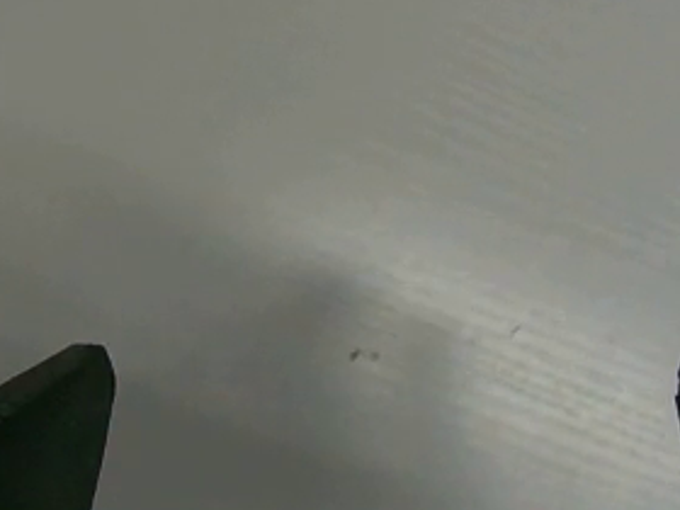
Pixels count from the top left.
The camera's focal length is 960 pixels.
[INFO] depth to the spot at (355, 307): 27.4 cm
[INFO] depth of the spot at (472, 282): 27.6 cm
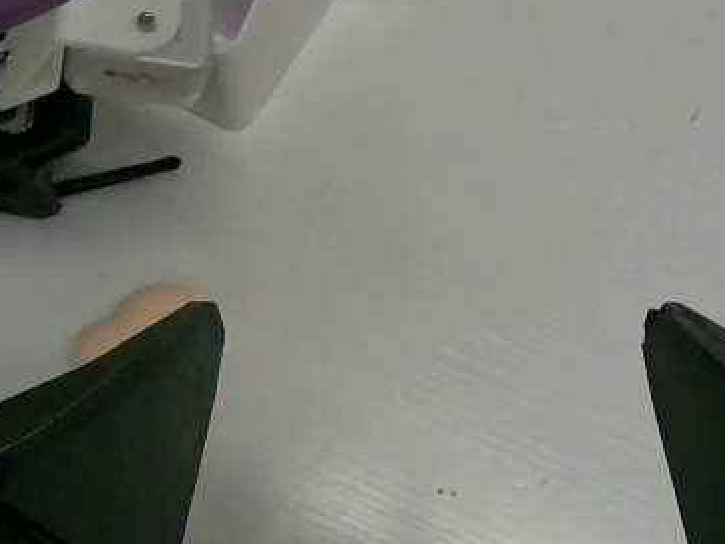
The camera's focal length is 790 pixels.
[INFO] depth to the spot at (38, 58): 22.9 cm
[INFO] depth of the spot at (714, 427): 11.0 cm
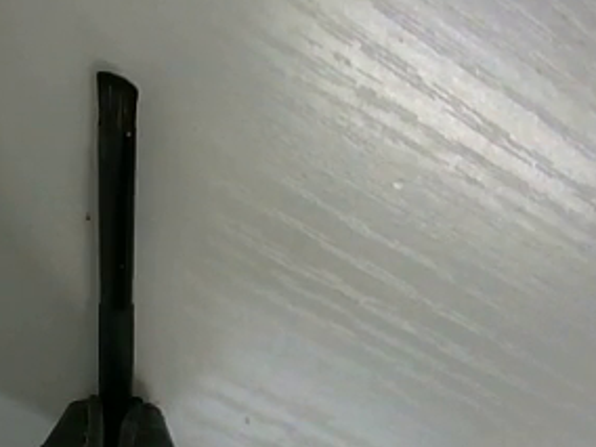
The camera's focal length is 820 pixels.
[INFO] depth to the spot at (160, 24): 12.0 cm
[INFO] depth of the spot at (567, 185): 14.2 cm
